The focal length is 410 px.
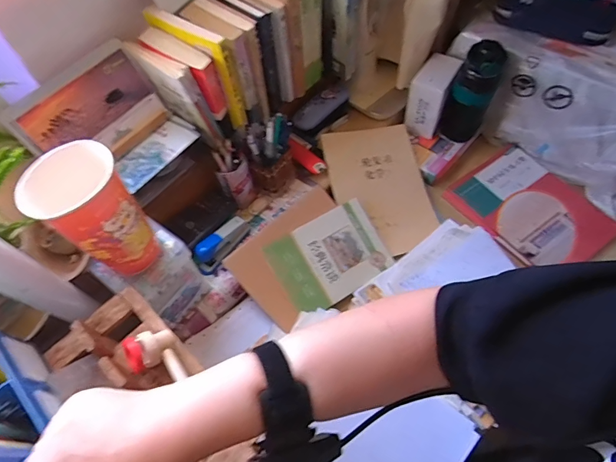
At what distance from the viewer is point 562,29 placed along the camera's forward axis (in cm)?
75.9

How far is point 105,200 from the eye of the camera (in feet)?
1.598

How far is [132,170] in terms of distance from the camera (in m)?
0.678

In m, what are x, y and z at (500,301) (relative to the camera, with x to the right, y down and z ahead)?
(0.135, 0.049, 0.286)

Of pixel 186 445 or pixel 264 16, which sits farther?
pixel 264 16

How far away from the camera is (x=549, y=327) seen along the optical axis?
0.881 ft

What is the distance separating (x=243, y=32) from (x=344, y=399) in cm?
58.1

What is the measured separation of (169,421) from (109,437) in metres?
0.038

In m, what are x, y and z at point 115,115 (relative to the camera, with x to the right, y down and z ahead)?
(-0.321, -0.193, 0.680)

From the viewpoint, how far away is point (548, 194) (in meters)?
0.894

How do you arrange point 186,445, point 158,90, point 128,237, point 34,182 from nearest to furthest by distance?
point 186,445 < point 34,182 < point 128,237 < point 158,90

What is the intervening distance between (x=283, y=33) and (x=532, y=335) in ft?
2.198

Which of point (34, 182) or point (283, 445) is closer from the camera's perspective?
point (283, 445)

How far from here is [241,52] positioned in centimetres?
68.3

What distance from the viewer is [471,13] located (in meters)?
0.869

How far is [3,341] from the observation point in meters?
0.453

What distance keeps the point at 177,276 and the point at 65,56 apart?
0.391 meters

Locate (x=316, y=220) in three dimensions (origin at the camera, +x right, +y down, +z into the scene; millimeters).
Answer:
(18, -22, 823)

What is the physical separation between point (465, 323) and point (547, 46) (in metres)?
0.731

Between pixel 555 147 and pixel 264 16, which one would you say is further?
pixel 555 147

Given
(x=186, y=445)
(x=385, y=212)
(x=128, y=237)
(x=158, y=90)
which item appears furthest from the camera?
(x=385, y=212)

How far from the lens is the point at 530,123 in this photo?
0.883 meters

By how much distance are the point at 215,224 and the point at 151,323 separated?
32.3 cm
